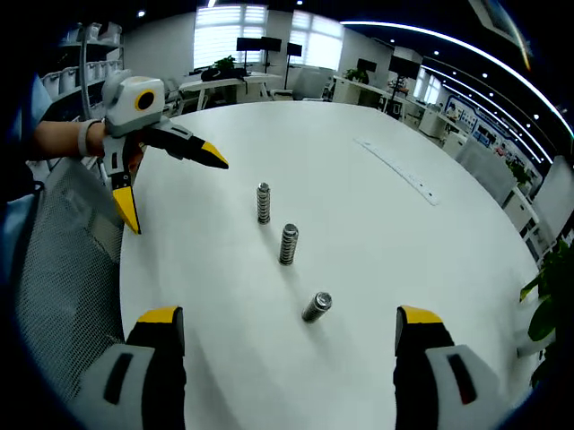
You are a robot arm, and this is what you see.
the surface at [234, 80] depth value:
157.3 cm.
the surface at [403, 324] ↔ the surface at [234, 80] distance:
229.1 cm.
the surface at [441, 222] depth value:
30.3 cm.
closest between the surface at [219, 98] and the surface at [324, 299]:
The surface at [324, 299].
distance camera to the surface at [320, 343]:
16.1 cm.
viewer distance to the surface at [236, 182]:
31.1 cm.
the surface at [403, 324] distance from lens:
7.6 cm.
